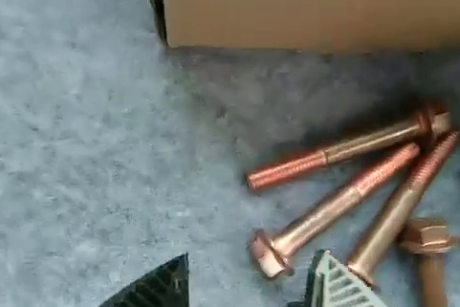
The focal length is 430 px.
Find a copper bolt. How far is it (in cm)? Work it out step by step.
Pixel: (427, 123)
Edges: (255, 191), (449, 117)
Size in pixels = √((449 - 255)² + (191 - 117)²) = 208 px
Real size ≈ 7.2 cm
Distance = focal length × real size / size in pixels = 430 × 7.2 / 208 = 14.9 cm
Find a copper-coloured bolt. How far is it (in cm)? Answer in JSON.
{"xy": [273, 252], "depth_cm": 14.8}
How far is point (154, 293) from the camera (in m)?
0.109
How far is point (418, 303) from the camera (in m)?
0.169
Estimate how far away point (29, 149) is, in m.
0.154
